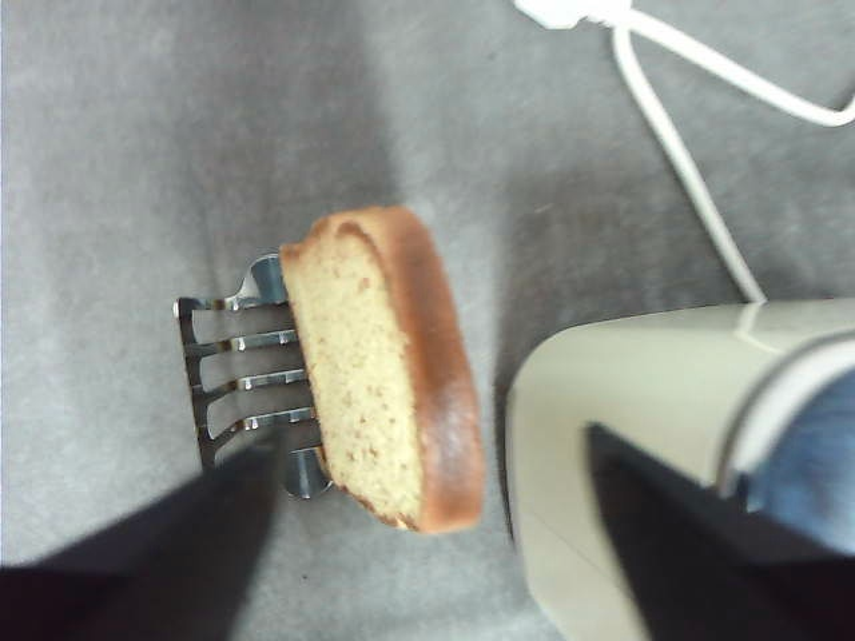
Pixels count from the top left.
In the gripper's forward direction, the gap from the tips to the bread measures 0.05m.
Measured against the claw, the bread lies left.
